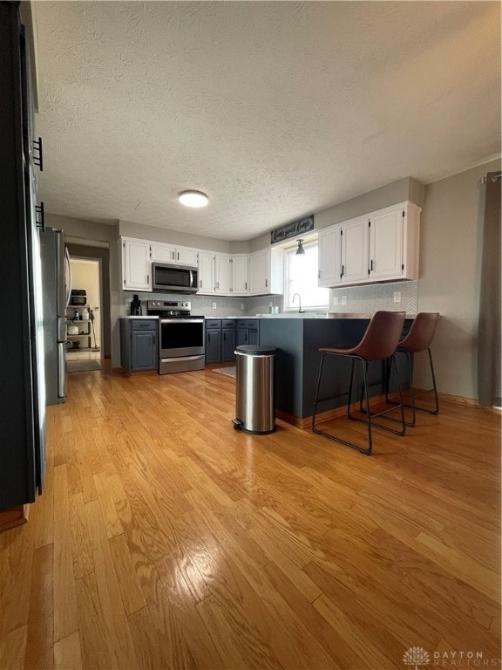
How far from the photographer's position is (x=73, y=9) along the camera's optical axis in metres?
1.37

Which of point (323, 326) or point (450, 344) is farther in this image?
point (450, 344)

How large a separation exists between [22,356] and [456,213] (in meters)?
3.97

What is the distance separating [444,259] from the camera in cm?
301

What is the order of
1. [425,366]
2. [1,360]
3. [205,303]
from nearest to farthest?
[1,360], [425,366], [205,303]

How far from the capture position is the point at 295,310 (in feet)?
16.7

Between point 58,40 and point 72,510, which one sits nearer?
point 72,510

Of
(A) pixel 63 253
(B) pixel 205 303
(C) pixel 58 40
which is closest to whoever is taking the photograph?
(C) pixel 58 40

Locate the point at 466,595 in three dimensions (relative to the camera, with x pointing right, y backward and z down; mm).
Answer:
(706, -867, 851)

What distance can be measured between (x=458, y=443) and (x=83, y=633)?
7.65 ft

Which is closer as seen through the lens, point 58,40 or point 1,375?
point 1,375

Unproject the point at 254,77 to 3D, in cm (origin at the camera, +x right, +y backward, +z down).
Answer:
(2, -174, -169)

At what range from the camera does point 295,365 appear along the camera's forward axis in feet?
7.25

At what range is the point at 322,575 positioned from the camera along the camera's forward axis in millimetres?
932

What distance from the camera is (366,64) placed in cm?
165

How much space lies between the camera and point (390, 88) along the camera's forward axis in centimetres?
183

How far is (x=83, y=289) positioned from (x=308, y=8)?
816cm

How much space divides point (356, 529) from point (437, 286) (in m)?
2.93

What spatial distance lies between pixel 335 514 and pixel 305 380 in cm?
106

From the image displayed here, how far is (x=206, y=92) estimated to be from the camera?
186cm

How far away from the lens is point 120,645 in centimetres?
72

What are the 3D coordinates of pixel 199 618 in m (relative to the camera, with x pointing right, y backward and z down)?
(-0.16, -0.79, 0.85)

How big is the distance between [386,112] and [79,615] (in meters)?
3.25
